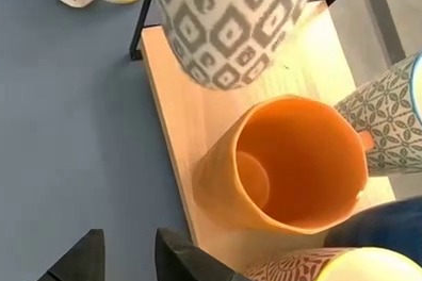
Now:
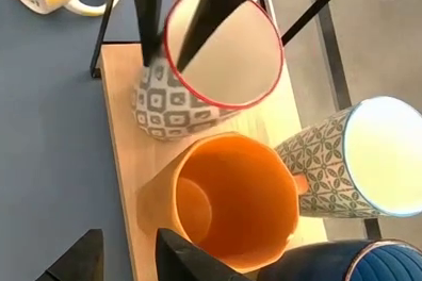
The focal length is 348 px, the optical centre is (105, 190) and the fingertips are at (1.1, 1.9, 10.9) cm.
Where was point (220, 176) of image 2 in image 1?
[277, 142]
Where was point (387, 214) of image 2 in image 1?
out of view
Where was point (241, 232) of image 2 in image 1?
[304, 196]
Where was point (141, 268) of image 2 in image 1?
[205, 240]
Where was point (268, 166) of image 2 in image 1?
[328, 126]
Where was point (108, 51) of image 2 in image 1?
[147, 34]
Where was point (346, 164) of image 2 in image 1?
[417, 112]
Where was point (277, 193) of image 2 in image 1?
[341, 153]
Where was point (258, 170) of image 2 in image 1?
[318, 132]
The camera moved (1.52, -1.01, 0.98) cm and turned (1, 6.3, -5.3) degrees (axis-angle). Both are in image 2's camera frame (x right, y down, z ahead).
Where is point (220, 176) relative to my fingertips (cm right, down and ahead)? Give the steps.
In image 1: (277, 142)
Lens distortion: small
Corrected for the turn = (277, 142) rotated by (-1, -6.3, 5.3) degrees = (235, 164)
Disparity in x = 235 − 220 = 15 px
Pixels from centre = 235 − 105 = 130 px
Depth = (focal length × move right − pixels from centre × move ahead) / disparity = (348 × 1.52 − 130 × 0.98) / 15 = (528.96 − 127.4) / 15 = 401.56 / 15 = 26.8 cm
Right of the camera = (x − centre x) × depth / focal length = (220 − 105) × 26.8 / 348 = 8.9 cm
Down from the camera = (y − centre y) × depth / focal length = (176 − 190) × 26.8 / 348 = -1.1 cm
From the fingertips = (right, down, depth) − fingertips = (8.9, -1.1, 26.8) − (1.1, 1.9, 10.9) = (7.8, -3.0, 15.9) cm
Between the fingers? no
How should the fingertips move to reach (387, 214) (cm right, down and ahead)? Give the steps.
In image 1: out of view, so can't triangulate
Depth by eye ≈ 22.4 cm
Right of the camera ≈ 18.4 cm
Down from the camera ≈ 1.6 cm
From the fingertips = (right, down, depth) − fingertips = (18.4, 1.6, 22.4) − (1.1, 1.9, 10.9) = (17.3, -0.3, 11.5) cm
Between the fingers? no
